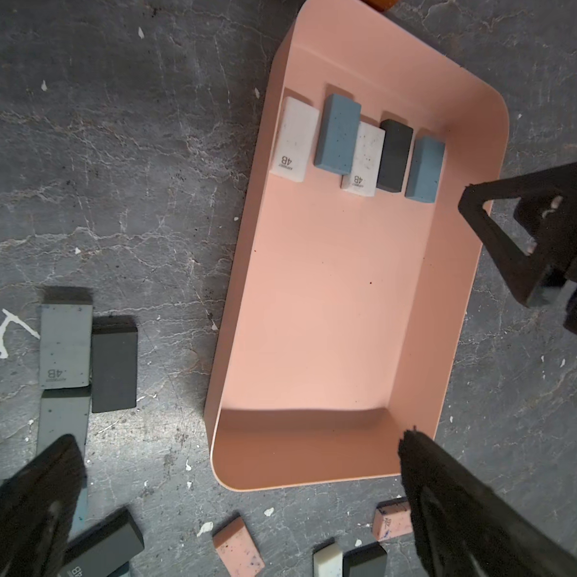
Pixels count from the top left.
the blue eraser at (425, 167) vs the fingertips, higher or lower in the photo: higher
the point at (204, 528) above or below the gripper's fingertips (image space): below
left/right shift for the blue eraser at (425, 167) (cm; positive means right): +14
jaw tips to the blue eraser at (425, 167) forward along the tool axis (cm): 20
